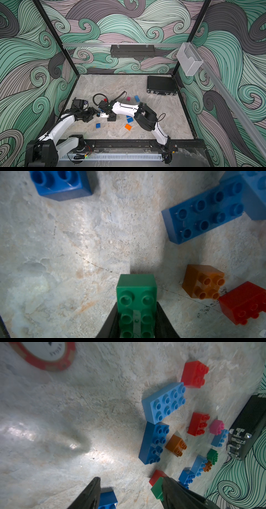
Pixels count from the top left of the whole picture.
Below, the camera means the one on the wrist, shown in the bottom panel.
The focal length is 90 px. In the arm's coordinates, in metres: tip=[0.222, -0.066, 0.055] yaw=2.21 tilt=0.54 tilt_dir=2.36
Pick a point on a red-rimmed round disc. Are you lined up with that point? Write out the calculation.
Red-rimmed round disc: at (42, 354)
Spot straight below the gripper: (113, 452)
Gap right in the image ≈ -0.049 m
Gap up in the image ≈ 0.104 m
Image right, in the arm's axes = (cos(yaw), sin(yaw)) = (cos(2.21), sin(2.21)) = (-0.597, 0.803)
Image up, in the arm's axes = (-sin(yaw), cos(yaw)) = (-0.803, -0.597)
Move = gap right × image right + gap up × image up = -0.049 × (-0.597, 0.803) + 0.104 × (-0.803, -0.597) = (-0.054, -0.101) m
Goal = tip + move = (0.222, -0.066) + (-0.054, -0.101) = (0.168, -0.167) m
Distance to move = √((-0.054)² + (-0.101)²) = 0.115 m
Lined up (within 0.02 m)? 0.115 ≥ 0.02, so no
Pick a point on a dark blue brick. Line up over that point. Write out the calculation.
Dark blue brick: at (108, 499)
Spot straight below the gripper: (113, 452)
Gap right in the image ≈ -0.019 m
Gap up in the image ≈ -0.067 m
Image right, in the arm's axes = (cos(yaw), sin(yaw)) = (cos(2.21), sin(2.21)) = (-0.597, 0.803)
Image up, in the arm's axes = (-sin(yaw), cos(yaw)) = (-0.803, -0.597)
Move = gap right × image right + gap up × image up = -0.019 × (-0.597, 0.803) + (-0.067) × (-0.803, -0.597) = (0.065, 0.025) m
Goal = tip + move = (0.222, -0.066) + (0.065, 0.025) = (0.287, -0.041) m
Distance to move = √(0.065² + 0.025²) = 0.070 m
Lined up to begin with (within 0.02 m)? 0.070 ≥ 0.02, so no
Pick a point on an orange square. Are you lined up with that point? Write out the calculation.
Orange square: at (175, 445)
Spot straight below the gripper: (113, 452)
Gap right in the image ≈ 0.122 m
Gap up in the image ≈ -0.020 m, ignoring height (the point only appears above the landing spot because of the viewpoint)
Image right, in the arm's axes = (cos(yaw), sin(yaw)) = (cos(2.21), sin(2.21)) = (-0.597, 0.803)
Image up, in the arm's axes = (-sin(yaw), cos(yaw)) = (-0.803, -0.597)
Move = gap right × image right + gap up × image up = 0.122 × (-0.597, 0.803) + (-0.020) × (-0.803, -0.597) = (-0.057, 0.110) m
Goal = tip + move = (0.222, -0.066) + (-0.057, 0.110) = (0.165, 0.044) m
Distance to move = √((-0.057)² + 0.110²) = 0.124 m
Lined up (within 0.02 m)? 0.124 ≥ 0.02, so no
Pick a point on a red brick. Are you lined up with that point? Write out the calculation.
Red brick: at (156, 476)
Spot straight below the gripper: (113, 452)
Gap right in the image ≈ 0.087 m
Gap up in the image ≈ -0.087 m
Image right, in the arm's axes = (cos(yaw), sin(yaw)) = (cos(2.21), sin(2.21)) = (-0.597, 0.803)
Image up, in the arm's axes = (-sin(yaw), cos(yaw)) = (-0.803, -0.597)
Move = gap right × image right + gap up × image up = 0.087 × (-0.597, 0.803) + (-0.087) × (-0.803, -0.597) = (0.018, 0.122) m
Goal = tip + move = (0.222, -0.066) + (0.018, 0.122) = (0.240, 0.056) m
Distance to move = √(0.018² + 0.122²) = 0.123 m
Lined up (within 0.02 m)? 0.123 ≥ 0.02, so no
